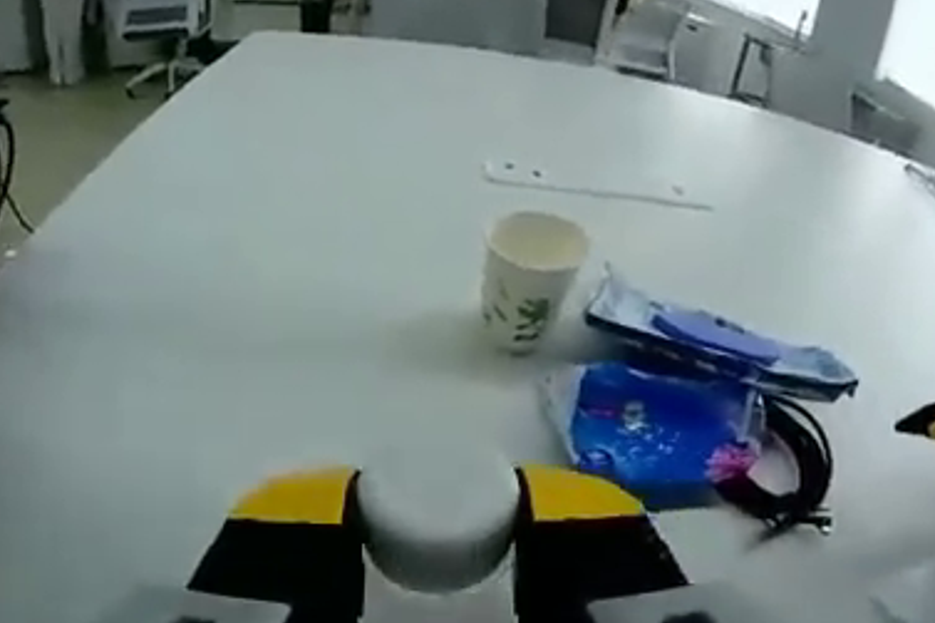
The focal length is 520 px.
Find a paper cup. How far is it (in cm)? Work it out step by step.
Position in the image: (534, 246)
Endpoints: (492, 338), (551, 215)
Size in the image = √((551 - 492)² + (338 - 215)²) = 136 px
Actual size ≈ 9.5 cm
Distance from the camera = focal length · actual size / size in the image = 520 · 9.5 / 136 = 36.3 cm
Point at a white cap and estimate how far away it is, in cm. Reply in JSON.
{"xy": [435, 507], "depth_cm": 9.0}
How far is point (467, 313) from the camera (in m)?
0.39
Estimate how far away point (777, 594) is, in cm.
20.8
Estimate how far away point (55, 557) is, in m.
0.18
